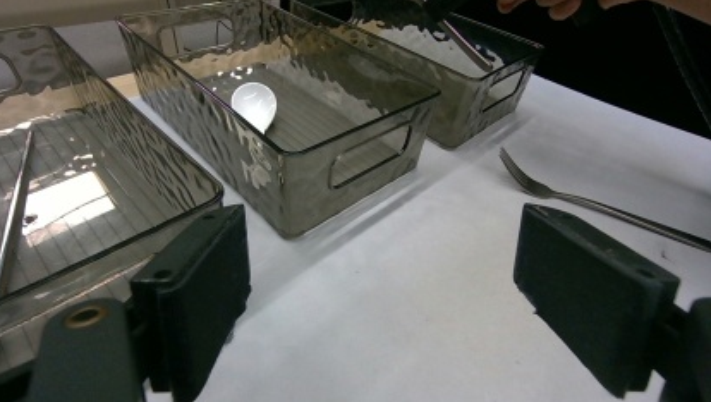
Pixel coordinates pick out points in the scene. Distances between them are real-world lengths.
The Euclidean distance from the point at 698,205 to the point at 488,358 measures 29.6cm.
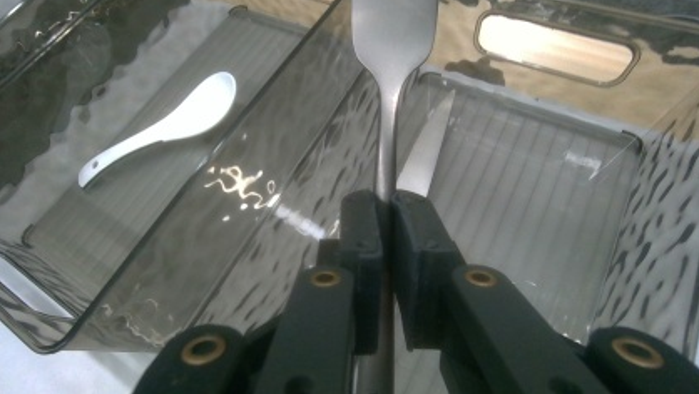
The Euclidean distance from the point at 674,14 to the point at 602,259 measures 12.4cm.
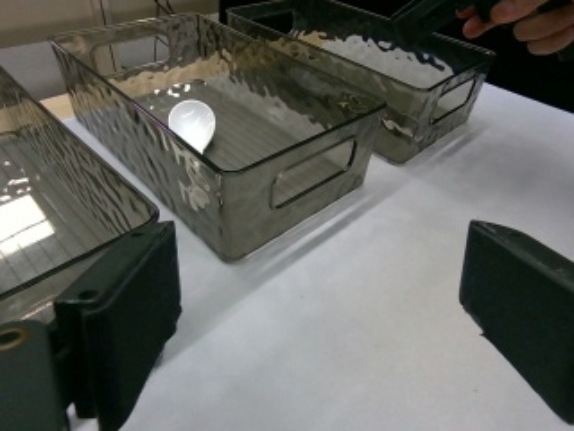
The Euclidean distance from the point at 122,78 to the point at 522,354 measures 43.0cm.
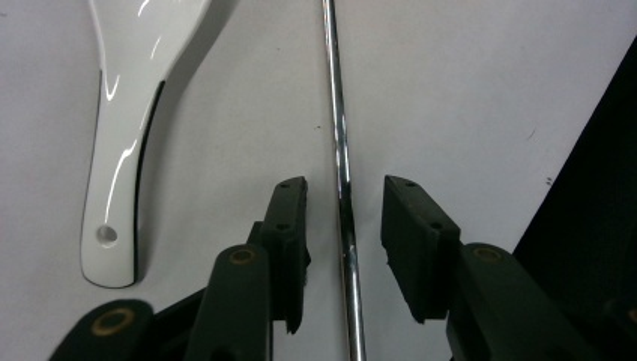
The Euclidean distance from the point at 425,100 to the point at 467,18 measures 3.6cm.
